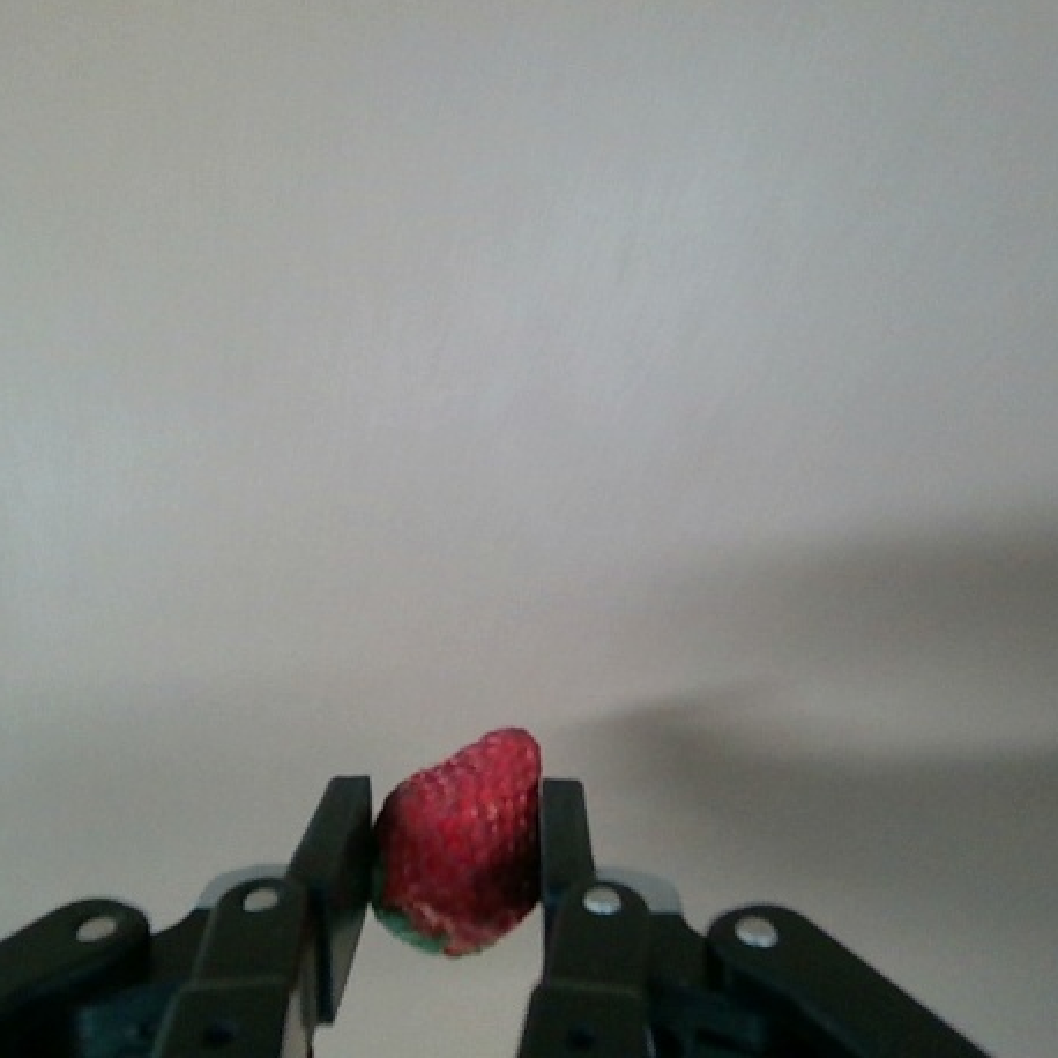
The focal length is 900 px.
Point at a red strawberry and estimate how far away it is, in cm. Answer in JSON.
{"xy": [460, 839], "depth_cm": 14.6}
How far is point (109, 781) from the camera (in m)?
0.29
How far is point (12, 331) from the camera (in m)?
0.29
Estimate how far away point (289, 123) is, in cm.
24.5
